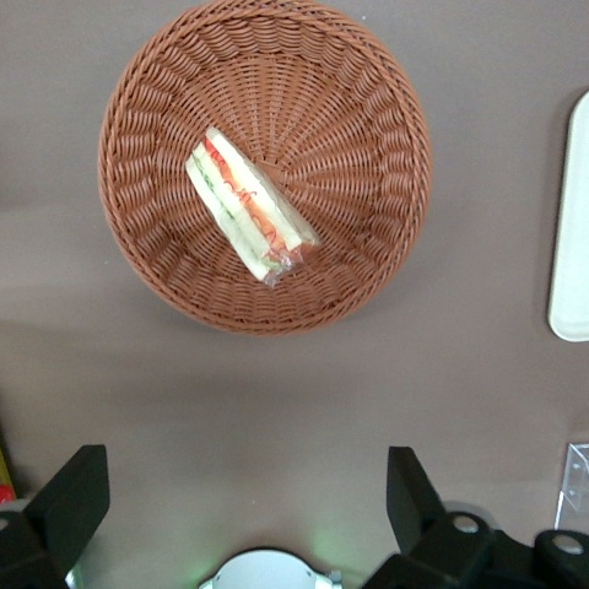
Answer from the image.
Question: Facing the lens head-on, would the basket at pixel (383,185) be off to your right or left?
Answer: left

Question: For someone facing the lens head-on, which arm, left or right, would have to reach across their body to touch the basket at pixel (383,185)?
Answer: right

